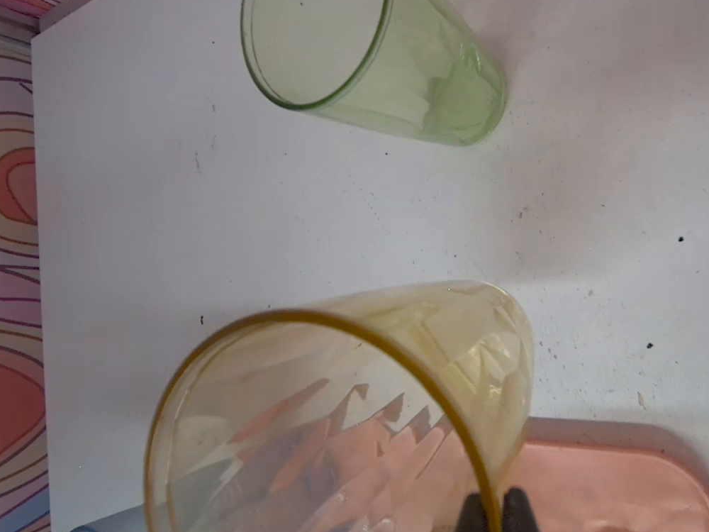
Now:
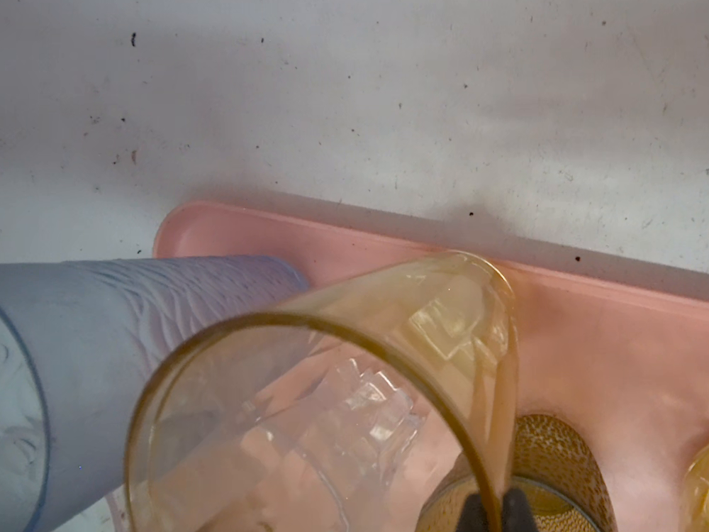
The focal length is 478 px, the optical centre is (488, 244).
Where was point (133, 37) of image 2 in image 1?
[201, 318]
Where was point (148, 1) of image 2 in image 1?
[207, 294]
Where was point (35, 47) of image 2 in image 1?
[152, 333]
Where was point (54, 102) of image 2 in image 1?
[165, 366]
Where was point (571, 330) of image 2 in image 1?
hidden
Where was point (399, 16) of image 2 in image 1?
[340, 276]
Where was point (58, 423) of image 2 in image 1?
out of view
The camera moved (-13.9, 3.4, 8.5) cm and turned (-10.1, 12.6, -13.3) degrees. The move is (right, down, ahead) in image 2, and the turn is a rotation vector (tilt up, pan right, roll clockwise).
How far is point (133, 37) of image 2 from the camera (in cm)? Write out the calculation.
Same point in image 1: (201, 318)
Lens distortion: small, but non-square pixels can throw off triangulation
Depth ≈ 28.3 cm
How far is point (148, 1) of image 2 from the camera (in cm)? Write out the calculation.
Same point in image 1: (207, 294)
Lens distortion: small, but non-square pixels can throw off triangulation
Depth ≈ 27.8 cm
